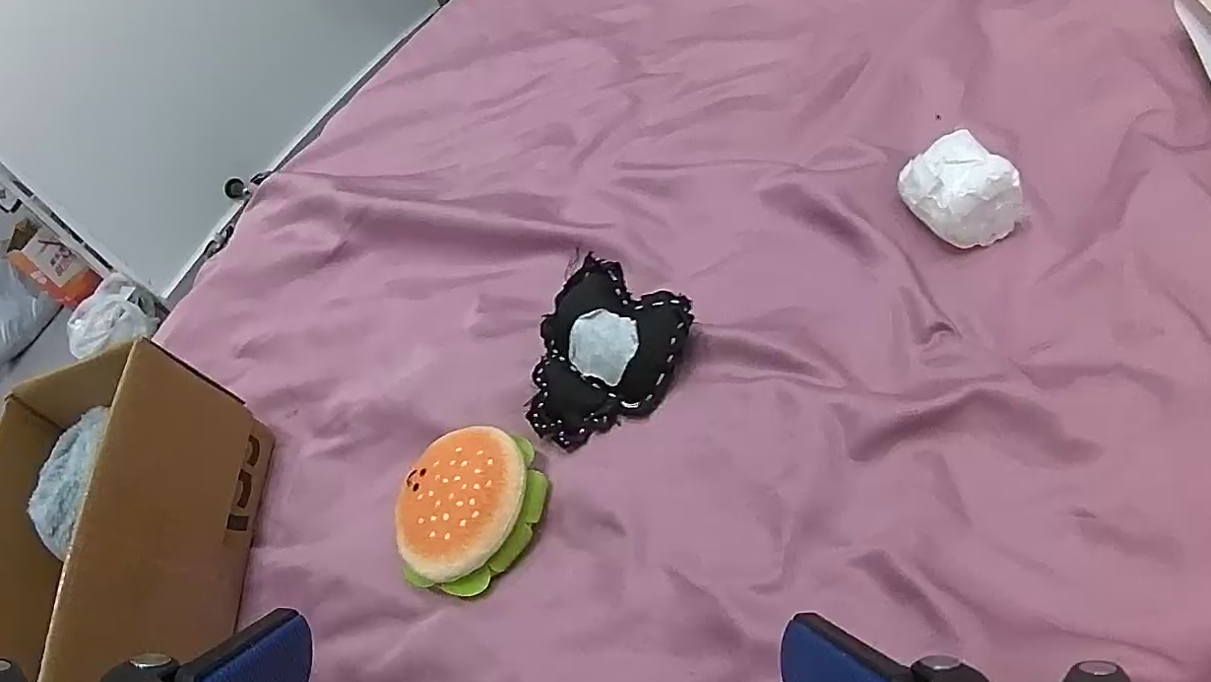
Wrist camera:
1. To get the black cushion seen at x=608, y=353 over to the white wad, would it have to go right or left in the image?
Right.
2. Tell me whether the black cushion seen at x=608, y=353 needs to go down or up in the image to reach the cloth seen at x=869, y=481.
Down.
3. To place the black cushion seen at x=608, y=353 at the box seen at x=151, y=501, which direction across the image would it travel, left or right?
Left.
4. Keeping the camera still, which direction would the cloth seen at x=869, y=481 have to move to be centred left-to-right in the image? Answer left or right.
Left.
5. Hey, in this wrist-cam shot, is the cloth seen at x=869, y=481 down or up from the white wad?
Down.
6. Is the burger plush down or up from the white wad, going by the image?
Down.
